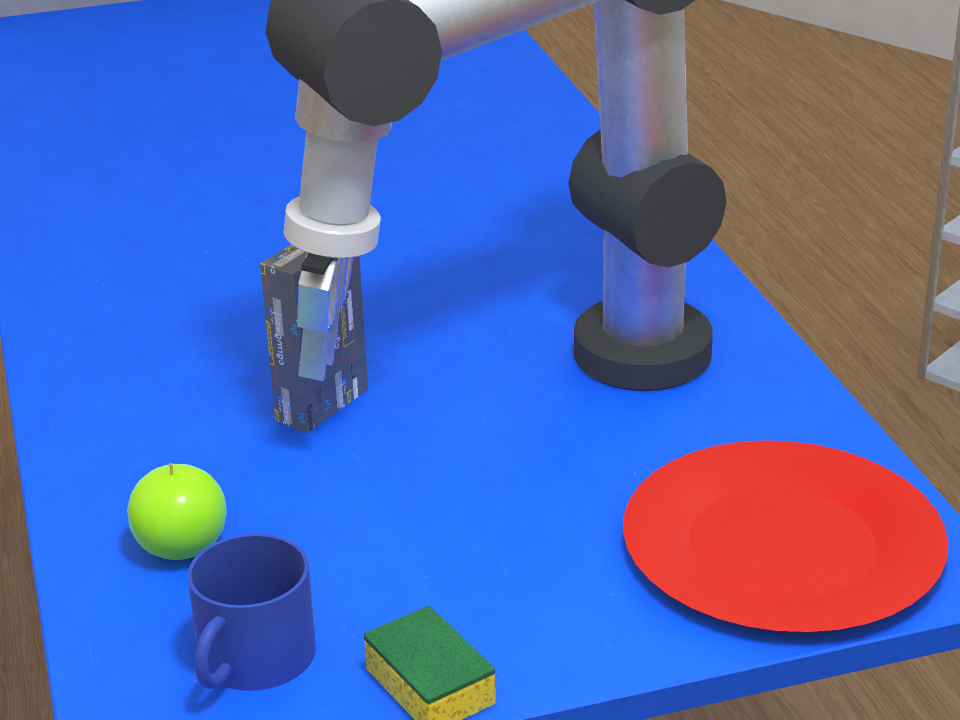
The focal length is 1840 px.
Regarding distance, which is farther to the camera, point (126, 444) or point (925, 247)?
point (925, 247)

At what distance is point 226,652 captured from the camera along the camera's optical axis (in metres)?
1.376

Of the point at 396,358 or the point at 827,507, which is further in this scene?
the point at 396,358

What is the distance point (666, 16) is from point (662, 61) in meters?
0.041

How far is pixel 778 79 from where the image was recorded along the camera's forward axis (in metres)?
4.385

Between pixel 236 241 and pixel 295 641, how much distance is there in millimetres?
742

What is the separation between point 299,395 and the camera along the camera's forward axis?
1677mm

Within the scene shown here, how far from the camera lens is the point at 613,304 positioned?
5.714 feet

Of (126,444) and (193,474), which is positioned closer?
(193,474)

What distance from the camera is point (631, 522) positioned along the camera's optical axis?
1538 millimetres

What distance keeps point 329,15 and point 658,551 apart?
0.506 meters

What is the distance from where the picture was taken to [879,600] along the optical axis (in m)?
1.446

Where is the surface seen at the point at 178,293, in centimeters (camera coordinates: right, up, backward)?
(-31.7, 7.0, -193.3)

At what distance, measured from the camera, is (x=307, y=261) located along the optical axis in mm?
1503

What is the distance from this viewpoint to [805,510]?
1566mm

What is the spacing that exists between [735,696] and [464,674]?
219mm

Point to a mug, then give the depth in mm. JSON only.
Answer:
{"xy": [253, 631], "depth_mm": 1363}

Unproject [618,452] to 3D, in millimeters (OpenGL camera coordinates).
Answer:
(125, -83, -1656)
